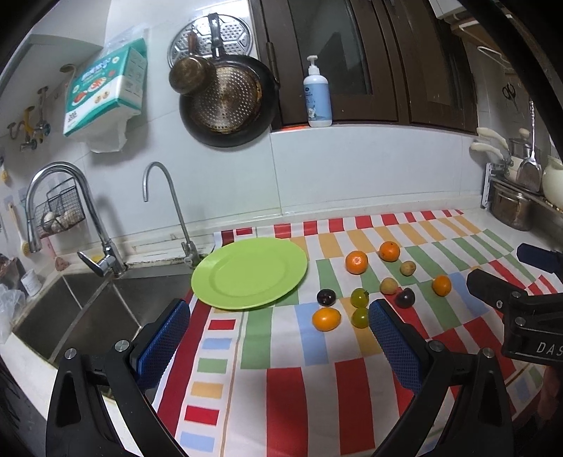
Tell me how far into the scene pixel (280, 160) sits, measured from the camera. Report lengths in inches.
18.9
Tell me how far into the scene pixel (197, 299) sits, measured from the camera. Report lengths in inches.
14.0
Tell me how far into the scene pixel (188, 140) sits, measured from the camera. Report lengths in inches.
17.6
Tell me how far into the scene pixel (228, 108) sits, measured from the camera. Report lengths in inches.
15.1
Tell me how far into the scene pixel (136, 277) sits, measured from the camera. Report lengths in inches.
18.9
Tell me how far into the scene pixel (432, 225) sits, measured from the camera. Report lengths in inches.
18.3
